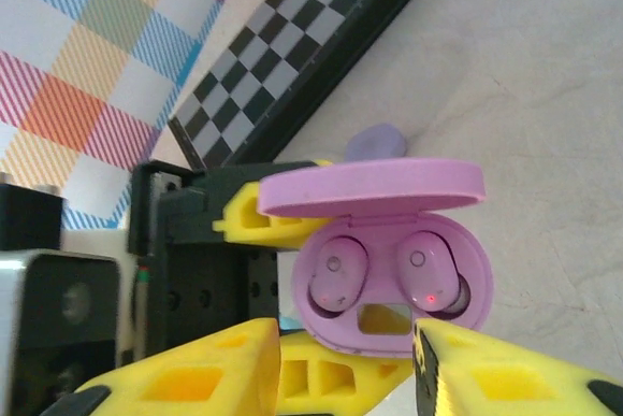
gripper pushed 0.057 m where it points... still short of the pink earbud seen at [337, 281]?
No

What move do the gripper fingers need, in their own frame, to reach the pink case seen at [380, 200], in m?
Right: 0.008 m, up: 0.026 m, forward: 0.016 m

How far do I need to slide sideways to line up with the pink earbud seen at [337, 281], in m?
Left: 0.002 m

